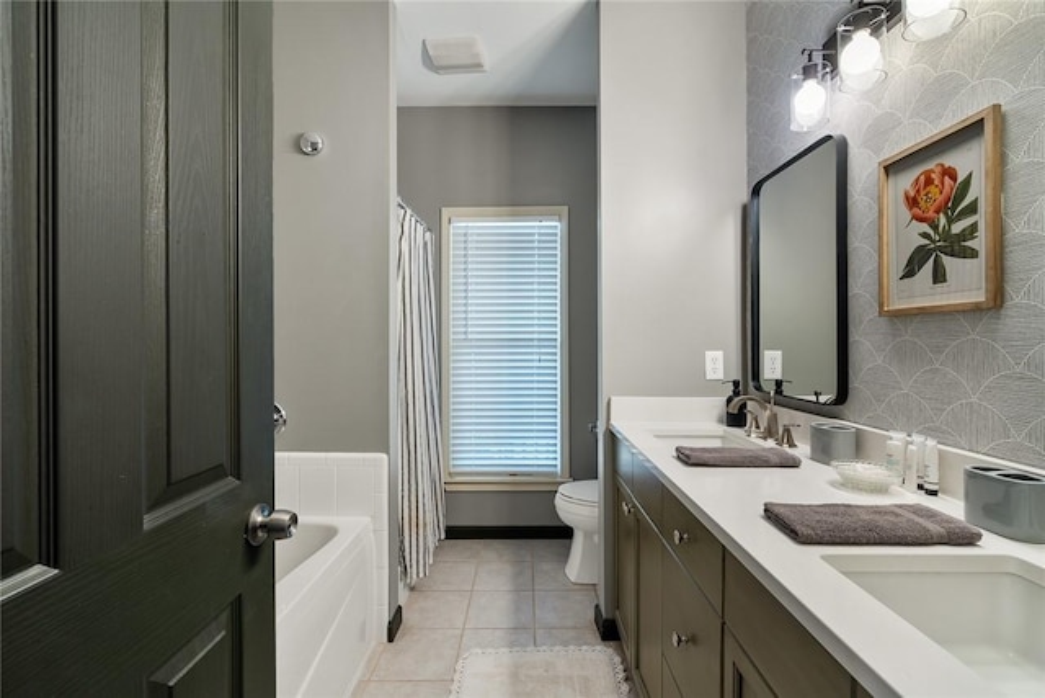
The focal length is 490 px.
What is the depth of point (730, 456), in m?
1.348
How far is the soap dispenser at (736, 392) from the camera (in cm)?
195.6
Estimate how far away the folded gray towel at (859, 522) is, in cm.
81.5
